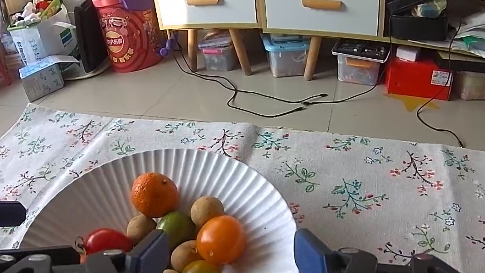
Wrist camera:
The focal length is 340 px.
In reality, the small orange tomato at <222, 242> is 3.2 centimeters wide.
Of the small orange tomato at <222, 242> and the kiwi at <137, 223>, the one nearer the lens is the small orange tomato.
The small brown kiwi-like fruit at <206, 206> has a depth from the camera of 24.3 centimeters.
